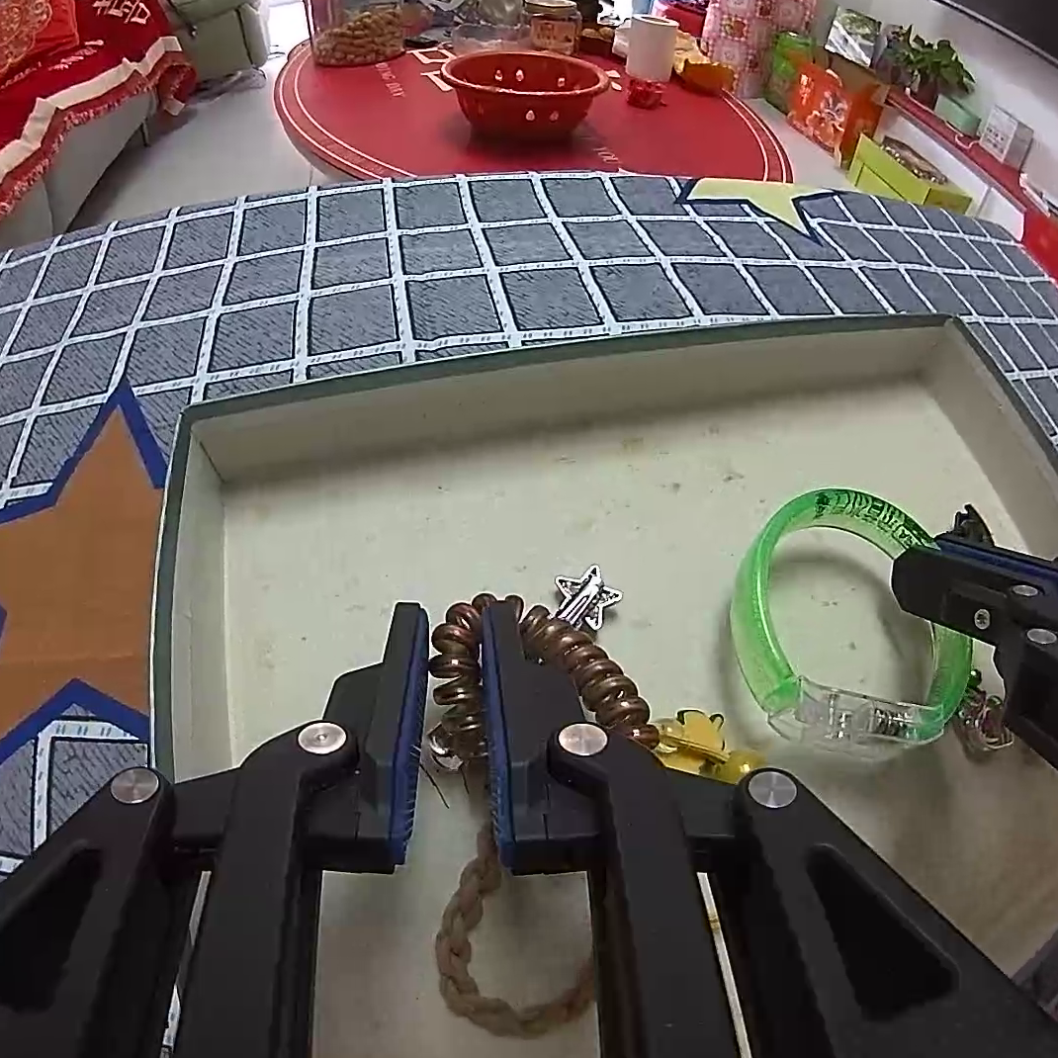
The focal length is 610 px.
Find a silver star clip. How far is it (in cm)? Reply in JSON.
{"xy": [589, 594], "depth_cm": 15.1}
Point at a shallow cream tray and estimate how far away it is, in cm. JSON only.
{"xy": [649, 342], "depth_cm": 17.2}
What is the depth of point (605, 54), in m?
0.828
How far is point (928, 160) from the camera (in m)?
1.324
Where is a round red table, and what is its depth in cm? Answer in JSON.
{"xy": [682, 138], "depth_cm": 61.1}
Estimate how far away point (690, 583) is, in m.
0.156
